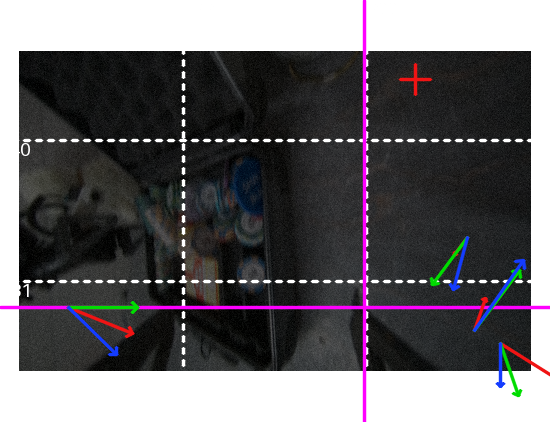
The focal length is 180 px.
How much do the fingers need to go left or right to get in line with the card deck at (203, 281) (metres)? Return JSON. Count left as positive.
{"left_m": 0.097}
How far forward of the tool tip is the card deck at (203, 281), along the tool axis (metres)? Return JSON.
{"value_m": 0.135}
